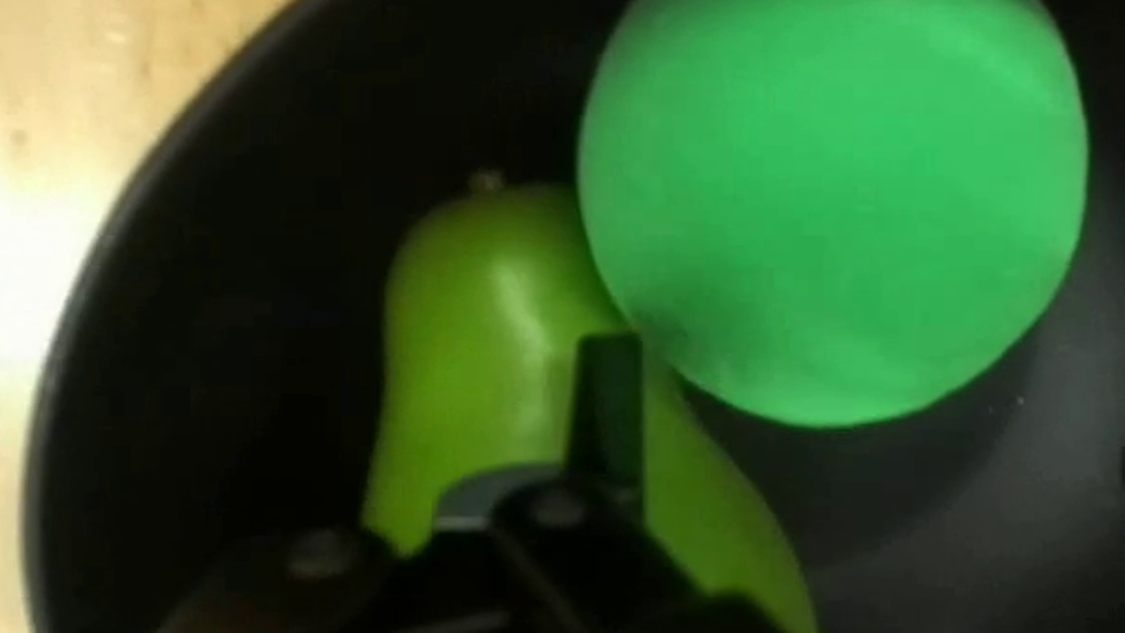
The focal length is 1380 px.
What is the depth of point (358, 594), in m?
0.107
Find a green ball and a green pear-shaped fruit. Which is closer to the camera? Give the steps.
Green ball: pixel (831, 138), depth ~ 14.6 cm
Green pear-shaped fruit: pixel (498, 302), depth ~ 16.8 cm
Comparison: 14.6 < 16.8
Closer: green ball
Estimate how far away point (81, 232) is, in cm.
19.0
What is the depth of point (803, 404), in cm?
16.4
